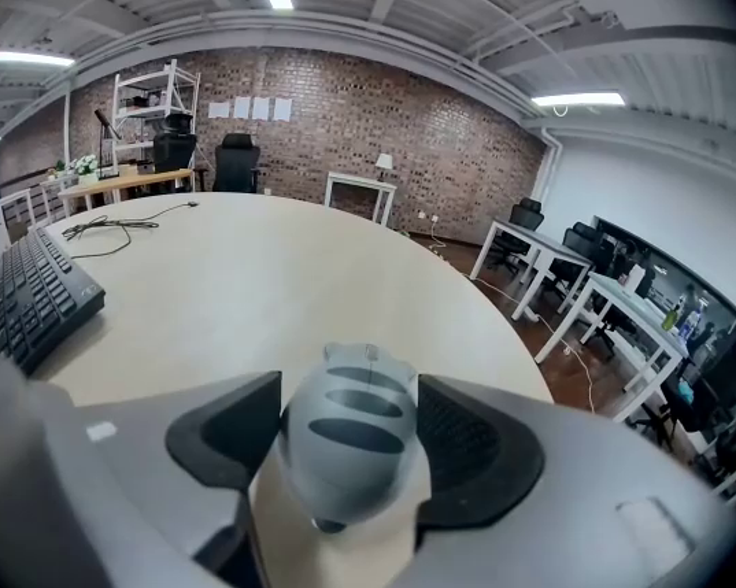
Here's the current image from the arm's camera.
Depth of the mouse located at <350, 431> from the viewer?
Answer:
~83 millimeters
How far into the scene is the surface at <477, 246>, counting from the camera?
Answer:
~3497 millimeters
farther from camera: the surface at <396, 335> or the surface at <485, 218>?
Answer:
The surface at <485, 218>
Depth reading at the surface at <409, 141>?
Answer:
~2333 millimeters
Depth check: is the surface at <280, 98> in front of the surface at <300, 276> from the camera's point of view?
Answer:
No
Please tell me the depth of the surface at <385, 265> as seen from the camera.
Answer:
~319 millimeters
How far off is the surface at <477, 246> from the mouse located at <350, 431>?
Answer:
~4068 millimeters
